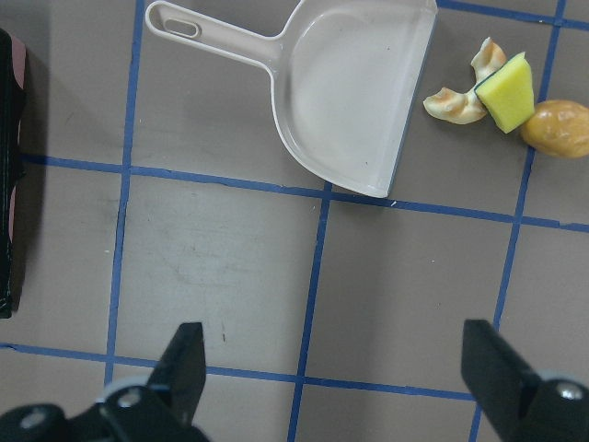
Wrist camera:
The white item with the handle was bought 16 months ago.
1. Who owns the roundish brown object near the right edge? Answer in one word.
Unknown
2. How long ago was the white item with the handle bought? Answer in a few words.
16 months ago
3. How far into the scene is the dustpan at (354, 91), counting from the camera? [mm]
The z-distance from the camera to the dustpan at (354, 91) is 504 millimeters.
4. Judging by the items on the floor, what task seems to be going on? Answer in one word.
Cleaning
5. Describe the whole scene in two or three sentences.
A white dustpan lies on a grey surface marked with a grid of blue lines. To its right are a pale curved item, a small yellow block and a roundish brown object, while a long dark object lies along the left edge. Two dark gripper fingers show at the bottom of the photo.
